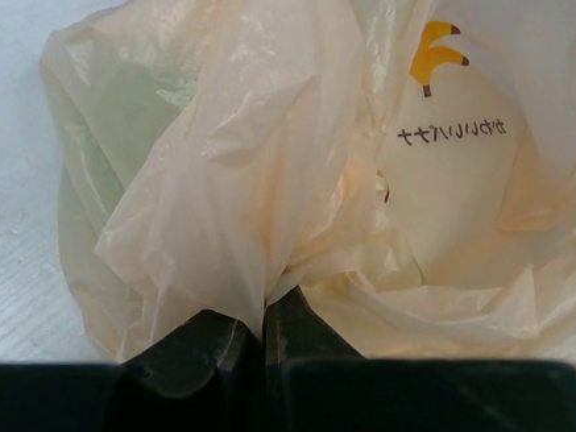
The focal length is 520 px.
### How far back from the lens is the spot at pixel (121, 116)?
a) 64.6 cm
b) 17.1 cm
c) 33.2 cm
b)

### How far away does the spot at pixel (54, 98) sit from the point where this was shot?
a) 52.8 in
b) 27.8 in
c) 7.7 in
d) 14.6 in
c)

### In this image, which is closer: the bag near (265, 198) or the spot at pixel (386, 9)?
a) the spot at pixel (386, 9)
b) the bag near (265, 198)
b)

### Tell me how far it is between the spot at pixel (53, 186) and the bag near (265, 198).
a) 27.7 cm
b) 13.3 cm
b)

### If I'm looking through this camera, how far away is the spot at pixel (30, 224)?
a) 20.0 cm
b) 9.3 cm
a)

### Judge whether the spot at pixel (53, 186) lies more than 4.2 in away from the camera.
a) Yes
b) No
a)

